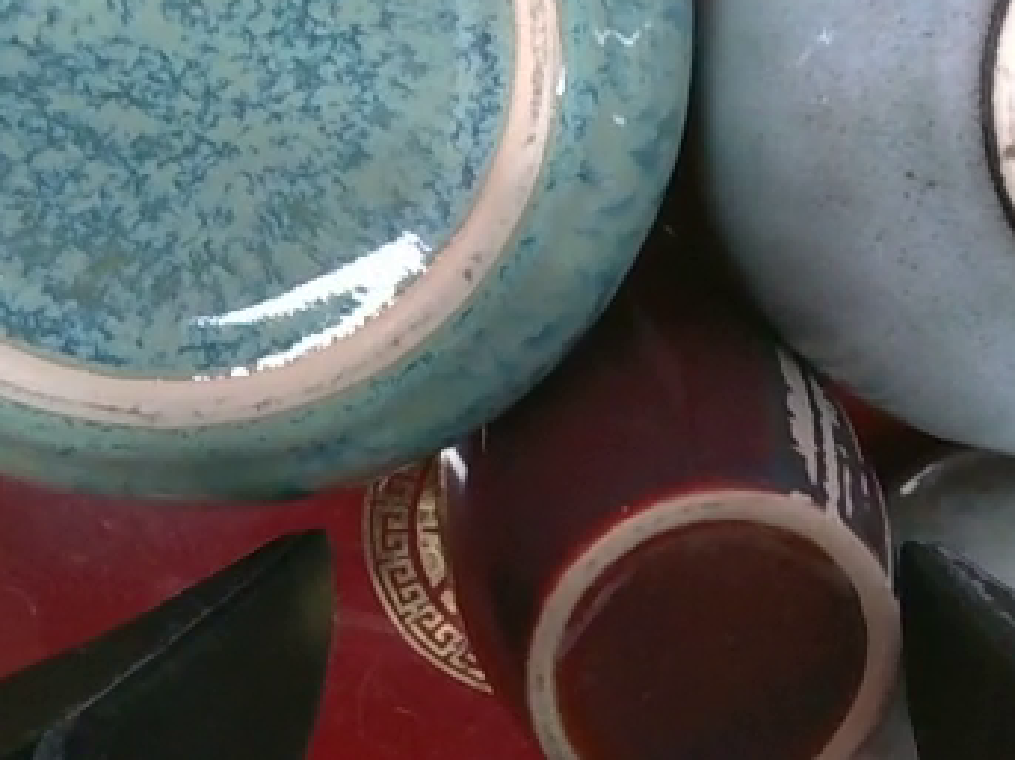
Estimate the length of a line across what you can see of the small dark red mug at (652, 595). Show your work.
Actual span ≈ 5.3 cm
Opposite edges: (524, 724), (840, 408)
Span in the image = √((840 − 524)² + (724 − 408)²) = 447 px
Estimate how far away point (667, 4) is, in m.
0.12
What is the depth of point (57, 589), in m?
0.20
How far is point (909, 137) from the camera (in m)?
0.12
